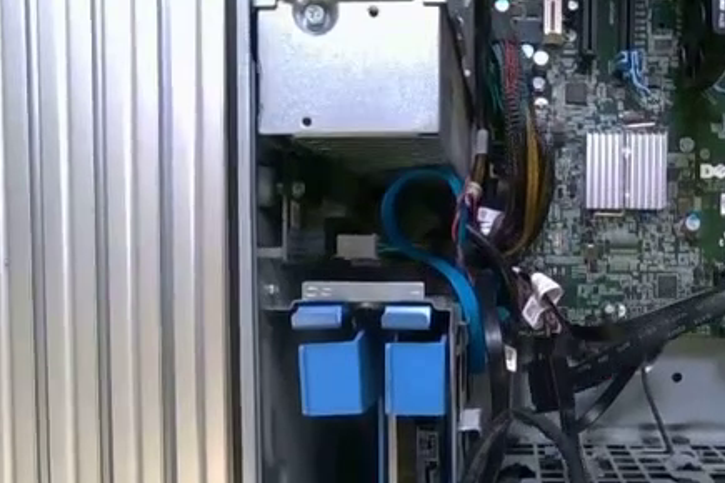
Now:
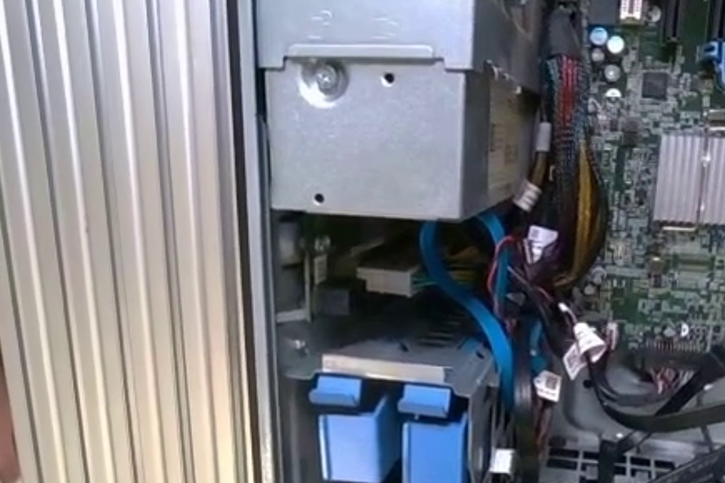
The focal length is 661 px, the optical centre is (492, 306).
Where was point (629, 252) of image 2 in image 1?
[565, 241]
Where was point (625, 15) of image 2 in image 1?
[548, 31]
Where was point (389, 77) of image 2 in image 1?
[372, 12]
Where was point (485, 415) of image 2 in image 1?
[457, 357]
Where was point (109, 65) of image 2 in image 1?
[49, 98]
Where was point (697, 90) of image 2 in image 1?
[612, 96]
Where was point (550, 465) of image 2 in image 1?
[510, 453]
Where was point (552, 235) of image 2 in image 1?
[499, 213]
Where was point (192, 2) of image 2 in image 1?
[141, 39]
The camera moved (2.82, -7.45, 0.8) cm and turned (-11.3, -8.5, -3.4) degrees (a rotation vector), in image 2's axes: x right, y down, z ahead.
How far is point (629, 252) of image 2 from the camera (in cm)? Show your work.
Same point in image 1: (565, 241)
Lens distortion: small
With the camera's turn undone = (565, 241) rotated by (11.3, 8.5, 3.4) degrees = (680, 109)
Shift in y = 109 - 252 = -143 px
Pixels from centre = 109 - 306 = -197 px
Depth = (focal length * move down - pixels from centre * move ahead) / shift = (661 * (-7.45) - (-197) * 0.8) / (-143) = (-4924.45 - (-157.6)) / (-143) = -4766.85 / (-143) = 33.3 cm
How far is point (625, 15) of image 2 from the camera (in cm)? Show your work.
Same point in image 1: (548, 31)
Lens distortion: small
With the camera's turn undone = (548, 31) rotated by (11.3, 8.5, 3.4) degrees = (684, -141)
Shift in y = -141 - 15 = -156 px
Pixels from centre = -141 - 306 = -447 px
Depth = (focal length * move down - pixels from centre * move ahead) / shift = (661 * (-7.45) - (-447) * 0.8) / (-156) = (-4924.45 - (-357.6)) / (-156) = -4566.85 / (-156) = 29.3 cm
